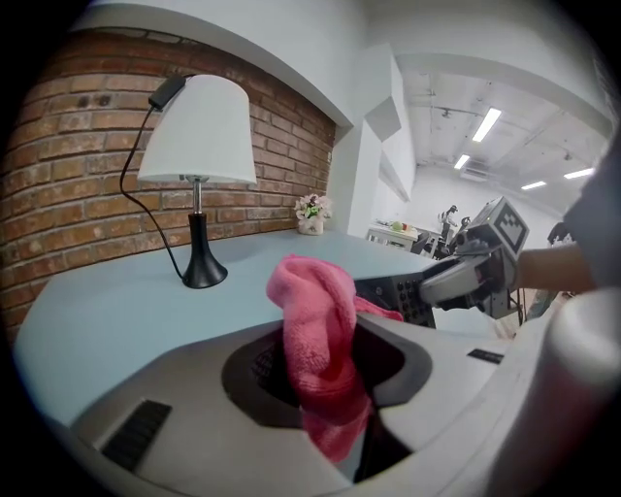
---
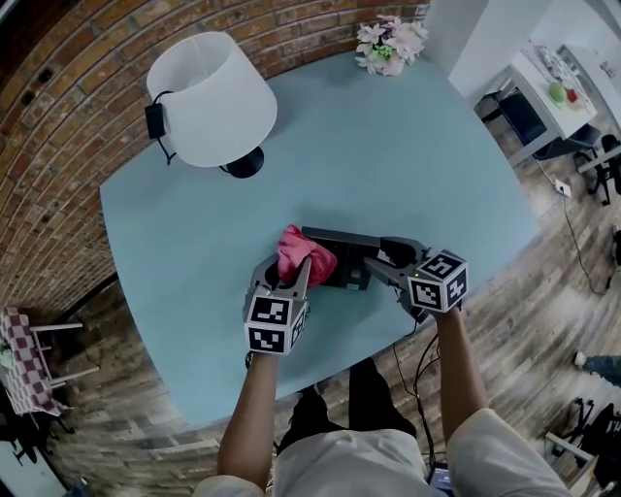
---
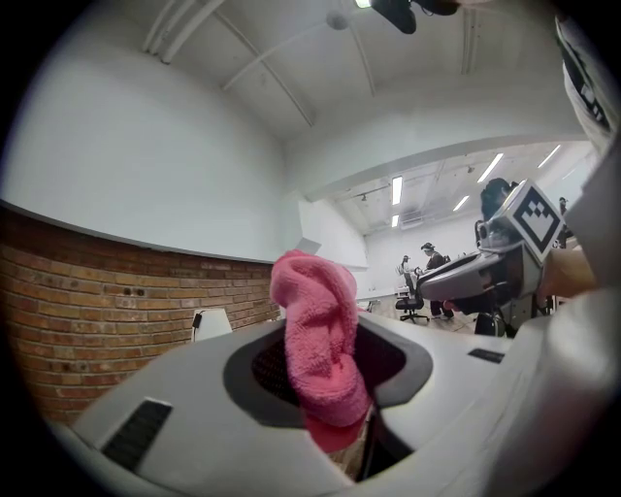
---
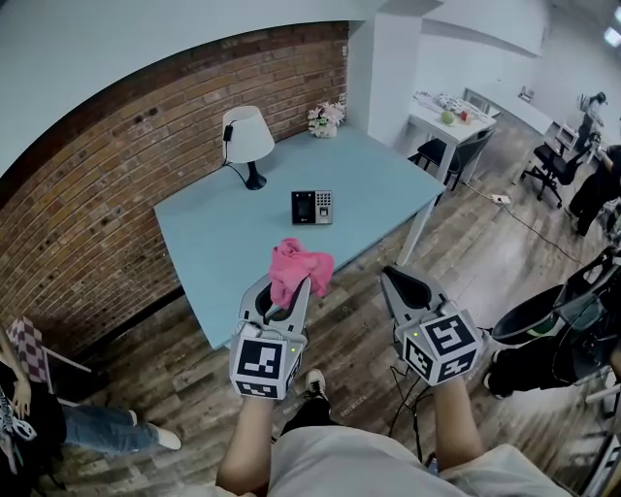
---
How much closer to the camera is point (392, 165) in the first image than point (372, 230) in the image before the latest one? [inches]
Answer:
157.9
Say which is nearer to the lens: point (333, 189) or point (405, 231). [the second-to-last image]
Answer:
point (333, 189)
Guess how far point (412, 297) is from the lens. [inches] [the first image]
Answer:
5.6
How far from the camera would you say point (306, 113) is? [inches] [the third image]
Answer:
55.0
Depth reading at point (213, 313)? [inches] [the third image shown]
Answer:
20.0
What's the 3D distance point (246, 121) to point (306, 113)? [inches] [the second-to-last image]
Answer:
28.3
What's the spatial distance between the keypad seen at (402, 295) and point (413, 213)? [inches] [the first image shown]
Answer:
203.7
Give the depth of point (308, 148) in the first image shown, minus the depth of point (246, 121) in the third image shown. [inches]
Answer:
-18.1
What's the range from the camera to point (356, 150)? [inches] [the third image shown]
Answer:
48.5
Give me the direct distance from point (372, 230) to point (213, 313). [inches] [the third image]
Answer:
221.7
